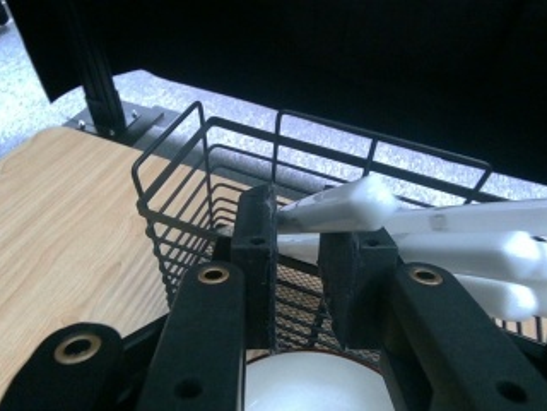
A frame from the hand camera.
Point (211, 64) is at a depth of 1260 mm.
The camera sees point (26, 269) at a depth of 294 mm.
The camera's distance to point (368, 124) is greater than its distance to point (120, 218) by 836 mm.
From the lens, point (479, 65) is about 948 mm away.
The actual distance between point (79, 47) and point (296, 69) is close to 699 mm.
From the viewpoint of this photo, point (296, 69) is 1140 mm away.
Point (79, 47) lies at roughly 1168 mm from the camera.
